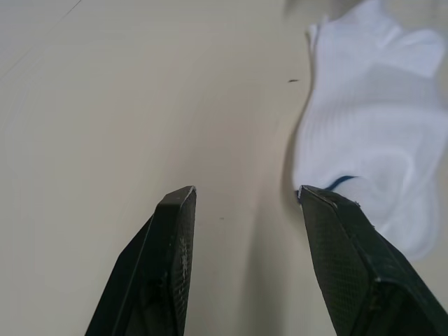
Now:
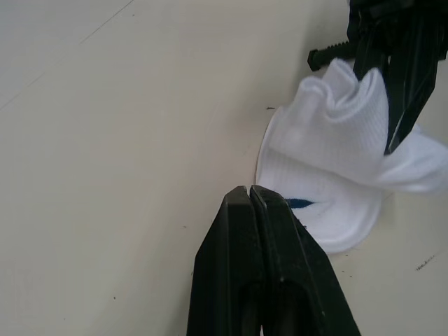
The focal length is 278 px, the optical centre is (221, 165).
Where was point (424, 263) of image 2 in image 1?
out of view
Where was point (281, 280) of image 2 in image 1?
on the gripper
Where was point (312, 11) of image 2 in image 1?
out of view
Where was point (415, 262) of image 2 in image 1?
out of view
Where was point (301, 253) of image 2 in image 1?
on the gripper
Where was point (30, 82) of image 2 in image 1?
[11, 68]
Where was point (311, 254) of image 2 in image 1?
on the gripper
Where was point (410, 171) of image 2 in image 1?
out of view
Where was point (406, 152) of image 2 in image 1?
out of view
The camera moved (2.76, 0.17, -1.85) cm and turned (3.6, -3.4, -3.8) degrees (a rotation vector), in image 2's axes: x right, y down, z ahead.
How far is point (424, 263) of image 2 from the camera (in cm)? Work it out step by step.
Same point in image 1: out of view, so can't triangulate
Depth by eye ≈ 15.4 cm
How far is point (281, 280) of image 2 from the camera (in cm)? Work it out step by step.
Same point in image 1: it moves with the camera, so can't triangulate
Depth by eye ≈ 5.5 cm
